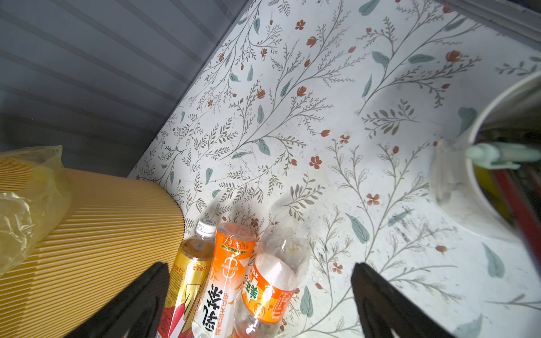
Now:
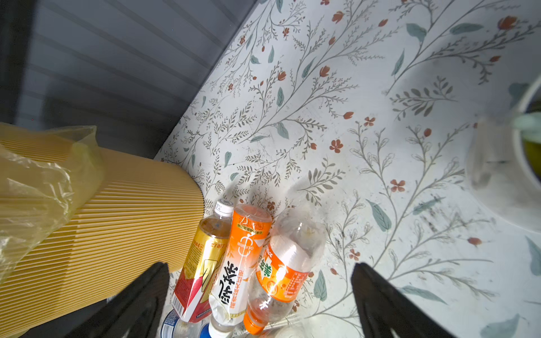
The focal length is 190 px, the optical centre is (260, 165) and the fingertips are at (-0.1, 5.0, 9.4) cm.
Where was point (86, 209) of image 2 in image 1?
[49, 242]
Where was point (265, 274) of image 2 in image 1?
[252, 296]
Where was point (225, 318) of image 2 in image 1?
out of view
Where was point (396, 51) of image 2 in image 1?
[365, 75]
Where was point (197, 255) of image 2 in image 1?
[178, 280]
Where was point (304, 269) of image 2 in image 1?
[290, 288]
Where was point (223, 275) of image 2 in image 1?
[207, 300]
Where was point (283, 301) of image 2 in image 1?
[270, 323]
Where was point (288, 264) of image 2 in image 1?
[274, 284]
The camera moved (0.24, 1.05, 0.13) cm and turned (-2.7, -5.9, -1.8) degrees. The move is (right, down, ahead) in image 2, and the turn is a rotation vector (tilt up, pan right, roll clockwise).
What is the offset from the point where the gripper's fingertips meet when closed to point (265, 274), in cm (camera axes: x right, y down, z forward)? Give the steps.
Match in image 1: (252, 296)
Lens distortion: small
Without the rotation = (252, 296) rotated by (2.7, 5.9, 1.8) degrees = (268, 283)
Parallax in y = 283 - 274 = 9 px, too small to triangulate
Estimated depth ~ 22.3 cm
Right of the camera ~ 0.6 cm
Down from the camera ~ 12.1 cm
Offset = (right, down, depth) - fingertips = (0.6, 12.1, 22.3) - (-0.1, 5.0, 9.4) = (0.7, 7.1, 12.9) cm
Would closing now pinch that exact spot? no
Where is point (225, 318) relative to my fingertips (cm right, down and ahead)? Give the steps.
Match in image 1: out of view, so can't triangulate
Estimated depth ~ 26.7 cm
Right of the camera ~ -4.9 cm
Down from the camera ~ 20.3 cm
Offset = (right, down, depth) - fingertips = (-4.9, 20.3, 26.7) - (-0.1, 5.0, 9.4) = (-4.8, 15.3, 17.3) cm
Would closing now pinch that exact spot? no
